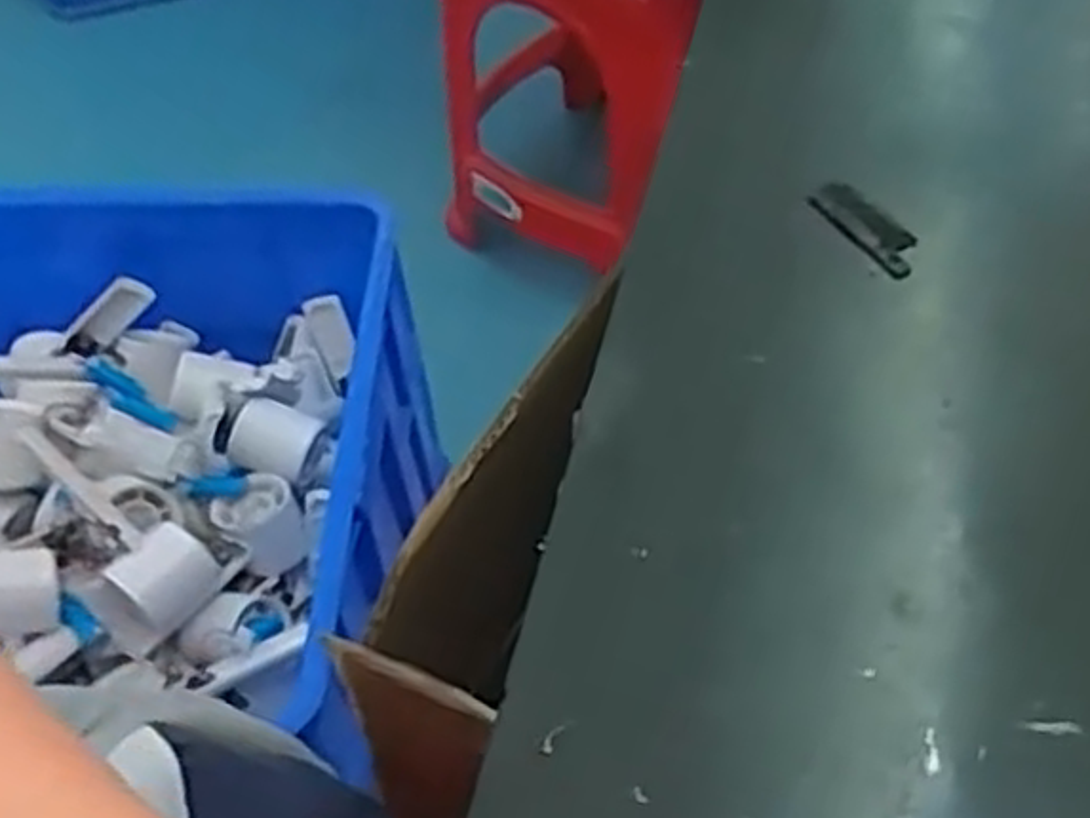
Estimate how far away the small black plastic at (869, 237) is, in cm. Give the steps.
Endpoints: (815, 189), (910, 271)
Physical size ≈ 4.1 cm
Size in pixels = √((910 - 815)² + (271 - 189)²) = 125 px
Focal length ≈ 1210 px
Depth = focal length × physical size / size in pixels = 1210 × 4.1 / 125 = 39.7 cm
